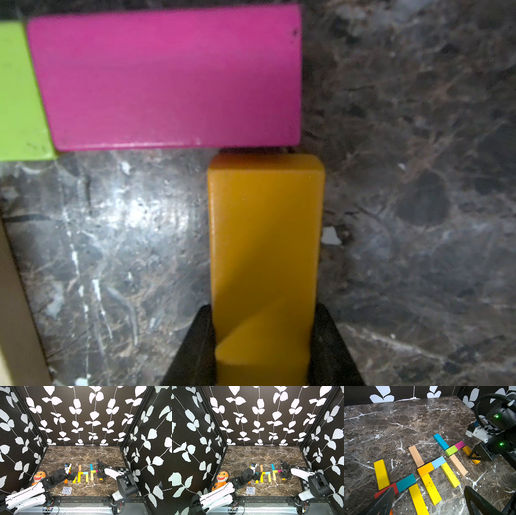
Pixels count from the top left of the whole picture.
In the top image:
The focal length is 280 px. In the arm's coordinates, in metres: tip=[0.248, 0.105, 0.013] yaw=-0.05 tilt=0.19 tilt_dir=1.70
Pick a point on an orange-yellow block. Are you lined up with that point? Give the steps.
Orange-yellow block: at (264, 229)
Going straight down, the gripper lands at: (259, 318)
Offset right in the image ≈ 0.002 m
Offset up in the image ≈ 0.039 m
Image right, in the arm's axes = (cos(yaw), sin(yaw)) = (cos(-0.05), sin(-0.05)) = (0.999, -0.050)
Image up, in the arm's axes = (-sin(yaw), cos(yaw)) = (0.050, 0.999)
Move = offset right · image right + offset up · image up = 0.002 · (0.999, -0.050) + 0.039 · (0.050, 0.999) = (0.004, 0.039) m
Goal = tip + move = (0.248, 0.105) + (0.004, 0.039) = (0.252, 0.144) m
Length of the move = √(0.004² + 0.039²) = 0.039 m
Lined up (within 0.02 m)? 0.039 ≥ 0.02, so no
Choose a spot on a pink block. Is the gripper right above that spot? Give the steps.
Pink block: at (164, 77)
Going straight down, the gripper lands at: (259, 318)
Offset right in the image ≈ -0.022 m
Offset up in the image ≈ 0.073 m
Image right, in the arm's axes = (cos(yaw), sin(yaw)) = (cos(-0.05), sin(-0.05)) = (0.999, -0.050)
Image up, in the arm's axes = (-sin(yaw), cos(yaw)) = (0.050, 0.999)
Move = offset right · image right + offset up · image up = -0.022 · (0.999, -0.050) + 0.073 · (0.050, 0.999) = (-0.018, 0.074) m
Goal = tip + move = (0.248, 0.105) + (-0.018, 0.074) = (0.230, 0.179) m
Length of the move = √((-0.018)² + 0.074²) = 0.076 m
Lined up (within 0.02 m)? 0.076 ≥ 0.02, so no
